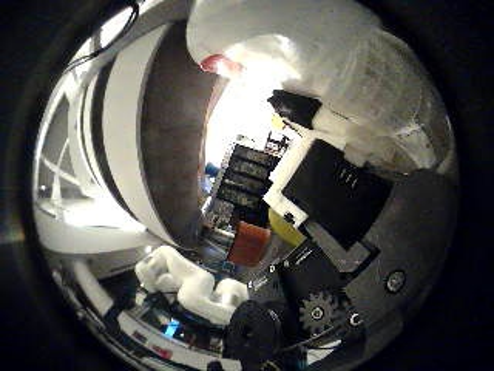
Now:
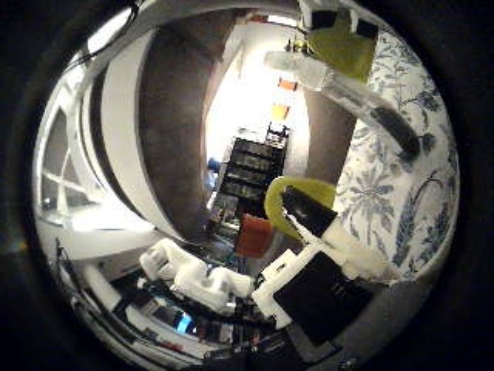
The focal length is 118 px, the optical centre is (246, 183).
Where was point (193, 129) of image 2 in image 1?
[195, 129]
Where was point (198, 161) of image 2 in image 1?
[196, 163]
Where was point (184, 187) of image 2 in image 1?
[180, 190]
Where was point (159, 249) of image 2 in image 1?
[158, 258]
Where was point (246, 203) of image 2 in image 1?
[241, 210]
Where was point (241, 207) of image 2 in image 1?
[236, 215]
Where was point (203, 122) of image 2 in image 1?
[205, 123]
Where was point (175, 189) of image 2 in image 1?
[170, 191]
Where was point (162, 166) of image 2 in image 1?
[160, 166]
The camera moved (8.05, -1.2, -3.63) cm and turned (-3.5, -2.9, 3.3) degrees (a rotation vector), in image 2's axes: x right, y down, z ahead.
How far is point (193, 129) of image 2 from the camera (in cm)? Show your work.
In image 1: (195, 129)
Lens distortion: too large to triangulate
Estimated depth: about 182.1 cm
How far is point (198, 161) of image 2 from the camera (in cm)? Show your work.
In image 1: (196, 163)
Lens distortion: small
Corrected for the turn = (196, 163) rotated by (3.5, 2.9, -3.3) degrees = (201, 159)
Disparity in x = 201 - 198 = 3 px, too small to triangulate
Estimated depth: about 238.5 cm
